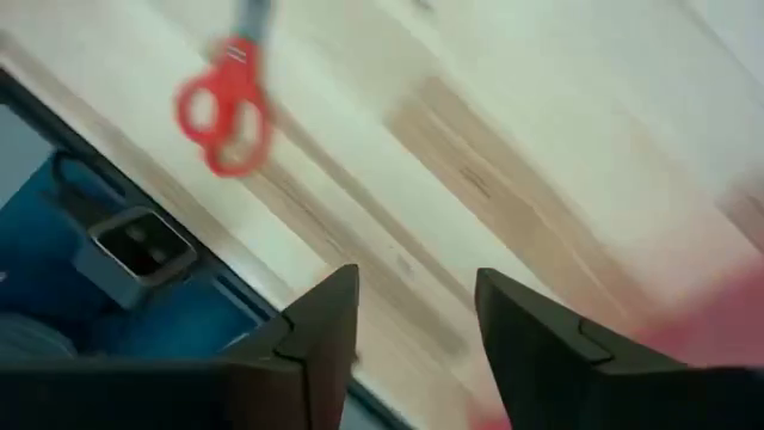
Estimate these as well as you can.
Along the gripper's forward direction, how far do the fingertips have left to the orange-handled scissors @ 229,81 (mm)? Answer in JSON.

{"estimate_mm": 134}

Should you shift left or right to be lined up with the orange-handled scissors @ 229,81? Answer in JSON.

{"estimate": "left"}

